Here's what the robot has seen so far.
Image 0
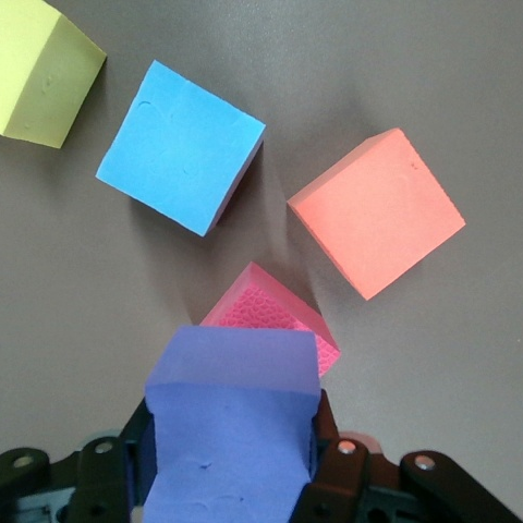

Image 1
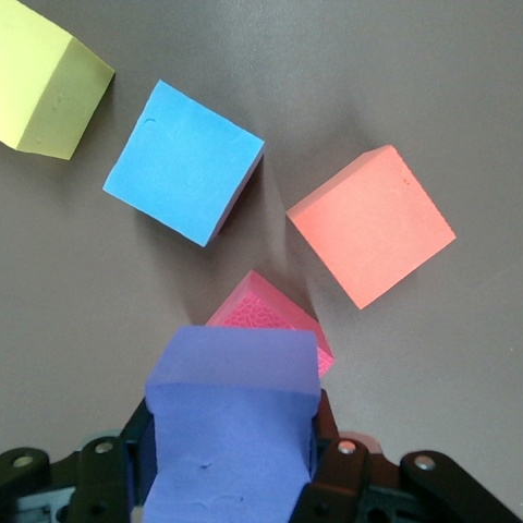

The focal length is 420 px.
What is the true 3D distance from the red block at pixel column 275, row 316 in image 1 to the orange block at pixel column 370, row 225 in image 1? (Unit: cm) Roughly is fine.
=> 7
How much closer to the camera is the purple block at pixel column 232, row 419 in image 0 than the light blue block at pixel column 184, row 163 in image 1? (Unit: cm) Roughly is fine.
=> 7
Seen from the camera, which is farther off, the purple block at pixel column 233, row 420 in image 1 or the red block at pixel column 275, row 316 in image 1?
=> red block
